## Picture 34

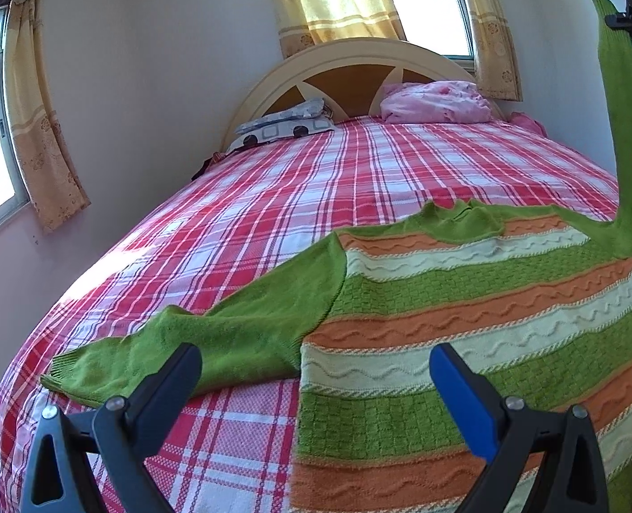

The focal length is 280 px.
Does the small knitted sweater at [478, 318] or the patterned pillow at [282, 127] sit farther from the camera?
The patterned pillow.
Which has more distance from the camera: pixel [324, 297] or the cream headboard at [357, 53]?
The cream headboard at [357, 53].
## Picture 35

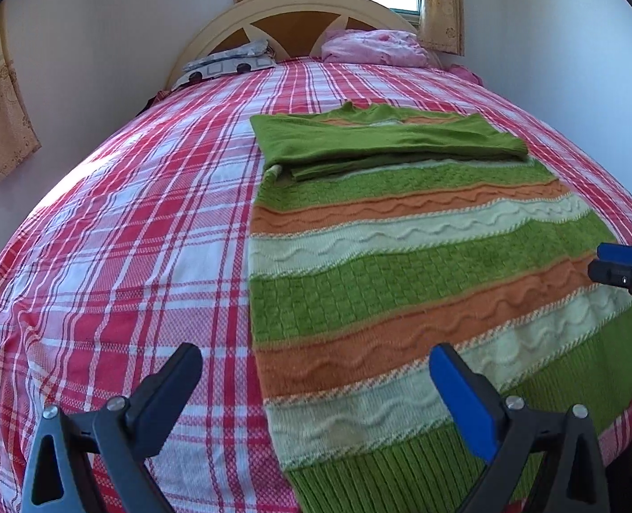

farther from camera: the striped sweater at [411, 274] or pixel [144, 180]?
Pixel [144, 180].
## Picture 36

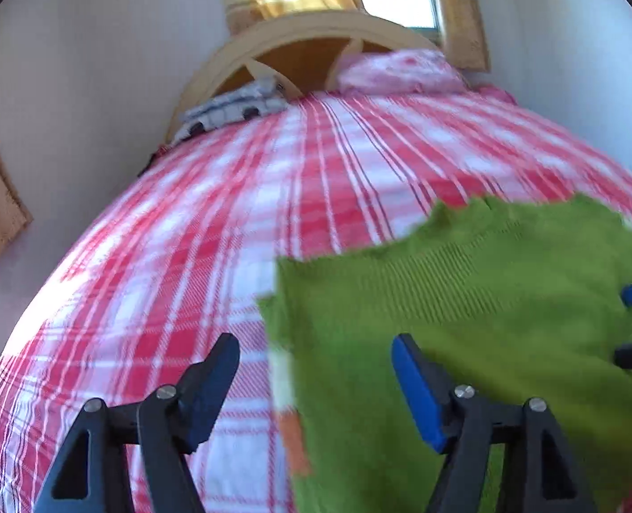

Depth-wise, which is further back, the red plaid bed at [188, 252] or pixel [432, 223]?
The red plaid bed at [188, 252].
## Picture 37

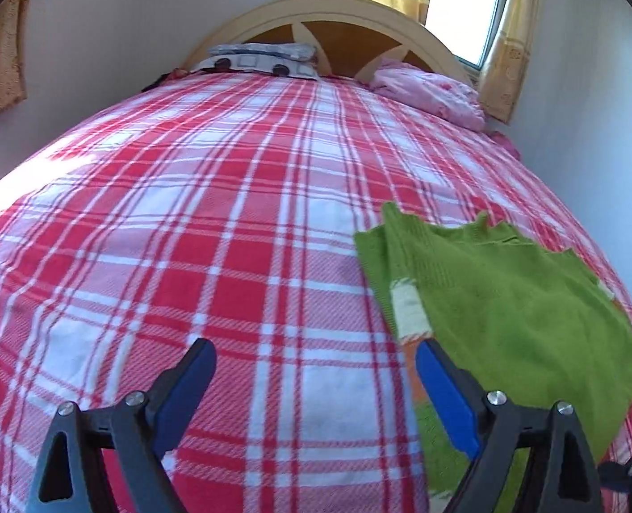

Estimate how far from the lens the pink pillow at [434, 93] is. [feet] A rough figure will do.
3ft.
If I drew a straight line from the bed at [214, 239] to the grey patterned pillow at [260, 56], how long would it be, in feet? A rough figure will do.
4ft.
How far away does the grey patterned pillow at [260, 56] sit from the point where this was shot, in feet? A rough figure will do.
3ft.
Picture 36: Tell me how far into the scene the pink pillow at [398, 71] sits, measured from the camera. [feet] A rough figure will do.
3ft.
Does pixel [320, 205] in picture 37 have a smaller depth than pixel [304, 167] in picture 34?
Yes.
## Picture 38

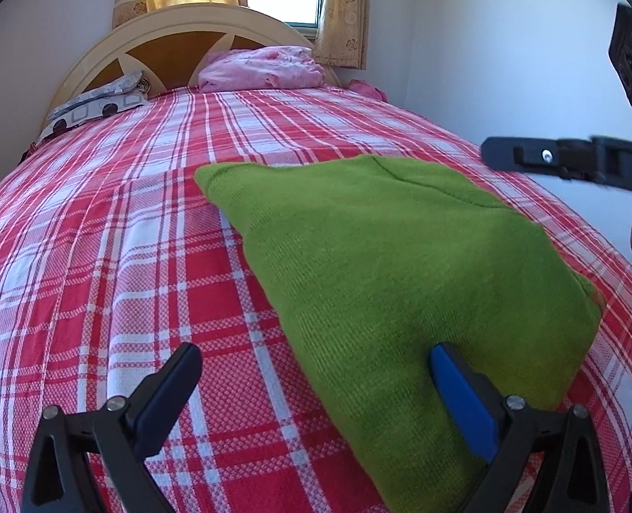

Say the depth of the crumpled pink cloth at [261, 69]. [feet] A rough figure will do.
3ft.
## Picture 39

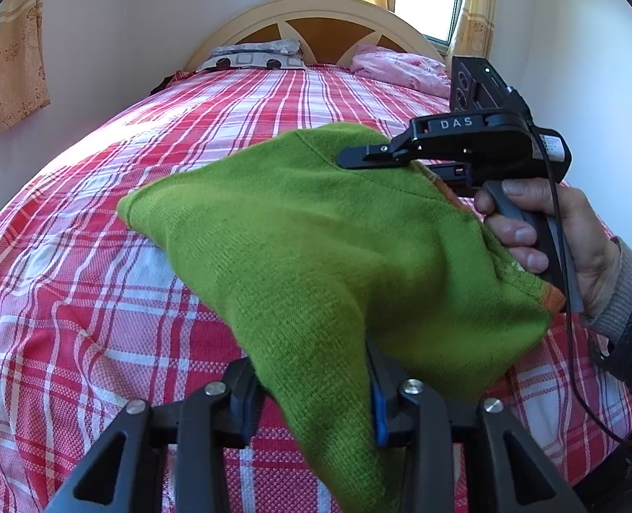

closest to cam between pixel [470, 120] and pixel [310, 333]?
Pixel [310, 333].
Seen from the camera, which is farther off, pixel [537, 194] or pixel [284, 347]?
Pixel [537, 194].
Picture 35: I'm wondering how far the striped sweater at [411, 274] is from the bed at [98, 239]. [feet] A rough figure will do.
1ft.
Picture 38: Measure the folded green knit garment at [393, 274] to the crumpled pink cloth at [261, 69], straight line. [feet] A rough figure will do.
4ft.
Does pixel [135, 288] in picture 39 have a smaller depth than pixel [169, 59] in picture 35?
Yes.
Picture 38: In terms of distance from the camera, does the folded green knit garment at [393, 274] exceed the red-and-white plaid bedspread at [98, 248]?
No.
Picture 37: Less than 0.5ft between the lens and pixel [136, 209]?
No.
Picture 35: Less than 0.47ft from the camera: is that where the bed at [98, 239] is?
No.
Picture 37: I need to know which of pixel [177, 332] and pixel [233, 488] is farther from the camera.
Pixel [177, 332].
